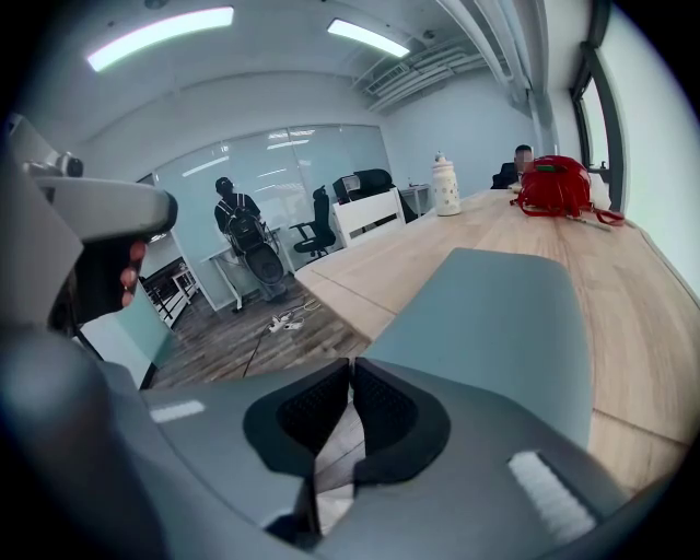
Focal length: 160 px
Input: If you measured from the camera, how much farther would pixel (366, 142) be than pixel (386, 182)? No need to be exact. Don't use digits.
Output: One hundred eighty-two centimetres.
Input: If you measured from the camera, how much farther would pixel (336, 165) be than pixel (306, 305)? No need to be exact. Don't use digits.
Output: One hundred fourteen centimetres.
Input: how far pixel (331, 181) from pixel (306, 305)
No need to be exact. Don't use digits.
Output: Two hundred thirty-nine centimetres.
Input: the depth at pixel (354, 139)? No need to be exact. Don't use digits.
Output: Two hundred eighty-one centimetres.
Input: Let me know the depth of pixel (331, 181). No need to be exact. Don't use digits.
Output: Two hundred eighty-one centimetres.
